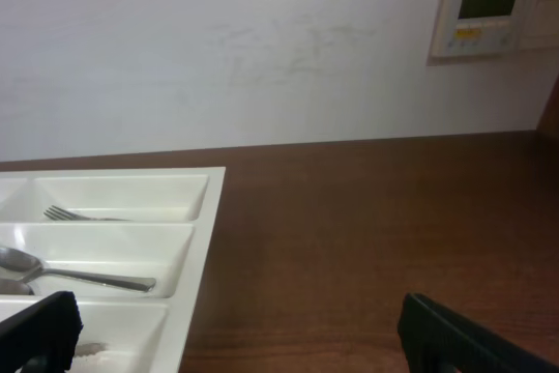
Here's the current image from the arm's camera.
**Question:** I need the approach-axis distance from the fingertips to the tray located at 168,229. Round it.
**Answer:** About 9 inches

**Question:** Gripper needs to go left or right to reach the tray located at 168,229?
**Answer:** Left

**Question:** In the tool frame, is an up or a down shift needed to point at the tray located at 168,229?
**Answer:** Down

